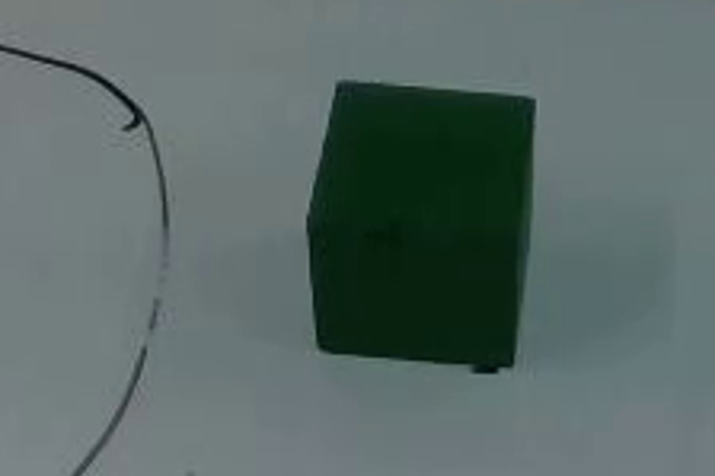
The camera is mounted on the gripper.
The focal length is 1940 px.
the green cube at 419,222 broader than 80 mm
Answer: No
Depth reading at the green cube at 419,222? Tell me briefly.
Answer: The z-distance from the camera to the green cube at 419,222 is 448 mm.
